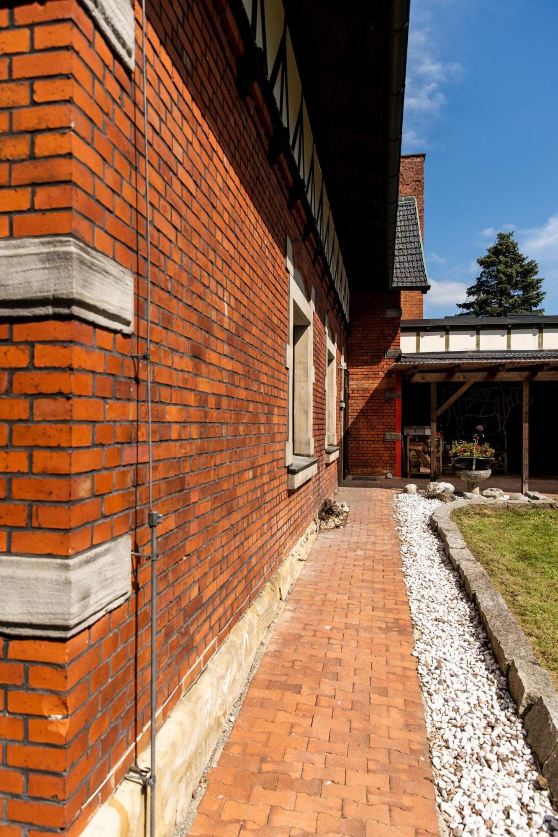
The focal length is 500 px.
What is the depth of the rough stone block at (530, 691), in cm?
279.1
